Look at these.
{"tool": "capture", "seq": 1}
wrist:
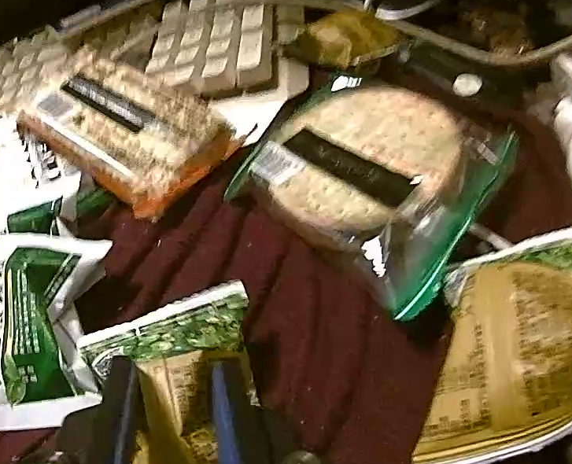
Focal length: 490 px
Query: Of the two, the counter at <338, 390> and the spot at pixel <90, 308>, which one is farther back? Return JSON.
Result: {"result": "spot at pixel <90, 308>"}
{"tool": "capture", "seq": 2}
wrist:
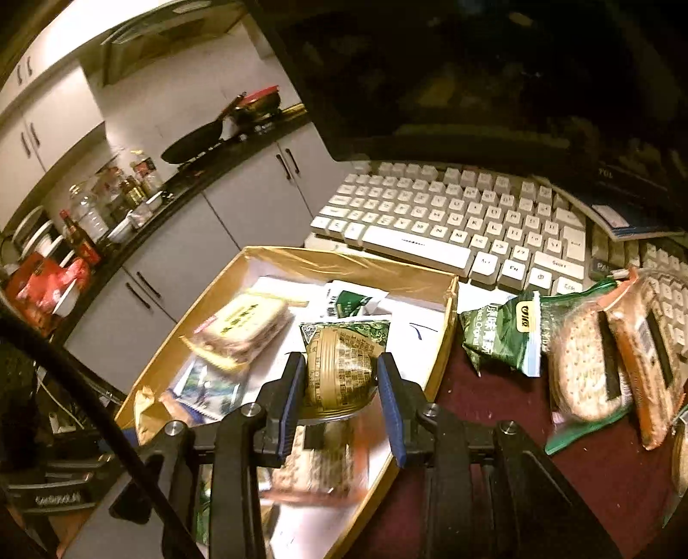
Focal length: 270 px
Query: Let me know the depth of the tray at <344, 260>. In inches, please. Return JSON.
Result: {"result_in": 8.7}
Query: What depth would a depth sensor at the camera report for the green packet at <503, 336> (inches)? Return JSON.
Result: {"result_in": 5.5}
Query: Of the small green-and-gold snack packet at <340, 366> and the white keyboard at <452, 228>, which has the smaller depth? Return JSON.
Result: {"result": "small green-and-gold snack packet"}
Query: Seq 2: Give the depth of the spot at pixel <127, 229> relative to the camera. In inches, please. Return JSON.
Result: {"result_in": 27.2}
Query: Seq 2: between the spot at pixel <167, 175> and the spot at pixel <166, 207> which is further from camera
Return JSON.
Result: {"result": "spot at pixel <167, 175>"}
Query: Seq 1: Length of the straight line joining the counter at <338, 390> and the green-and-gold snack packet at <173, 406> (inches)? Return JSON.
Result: {"result_in": 1.8}
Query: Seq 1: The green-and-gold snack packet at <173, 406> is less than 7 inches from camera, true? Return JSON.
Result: {"result": true}
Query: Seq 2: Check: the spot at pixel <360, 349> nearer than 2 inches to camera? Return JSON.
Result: {"result": false}
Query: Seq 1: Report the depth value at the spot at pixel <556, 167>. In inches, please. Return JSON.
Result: {"result_in": 6.2}
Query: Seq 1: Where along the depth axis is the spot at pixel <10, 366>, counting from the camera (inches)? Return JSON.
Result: {"result_in": 5.6}
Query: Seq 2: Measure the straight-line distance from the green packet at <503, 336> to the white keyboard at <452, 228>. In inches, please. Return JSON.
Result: {"result_in": 4.4}
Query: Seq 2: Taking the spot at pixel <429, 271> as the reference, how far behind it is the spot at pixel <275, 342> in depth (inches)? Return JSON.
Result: {"result_in": 2.0}
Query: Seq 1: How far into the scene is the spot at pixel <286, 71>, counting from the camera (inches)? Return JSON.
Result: {"result_in": 9.5}
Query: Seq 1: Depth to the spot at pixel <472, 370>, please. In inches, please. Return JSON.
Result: {"result_in": 3.9}
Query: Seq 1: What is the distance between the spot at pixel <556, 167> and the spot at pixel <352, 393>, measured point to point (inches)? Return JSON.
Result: {"result_in": 4.3}
